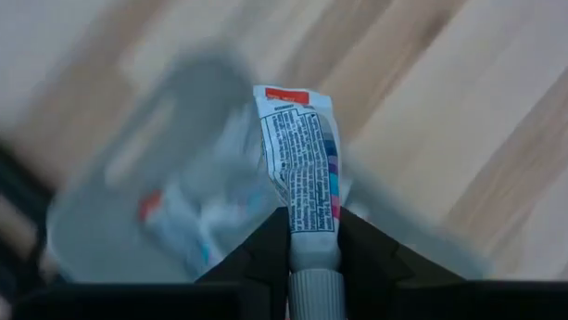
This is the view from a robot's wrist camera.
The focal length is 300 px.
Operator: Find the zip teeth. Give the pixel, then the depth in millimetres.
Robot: no zip teeth in view
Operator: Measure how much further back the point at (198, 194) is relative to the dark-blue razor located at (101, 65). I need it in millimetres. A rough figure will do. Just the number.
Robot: can't see any dark-blue razor
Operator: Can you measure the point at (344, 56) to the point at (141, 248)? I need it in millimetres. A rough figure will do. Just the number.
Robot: 213
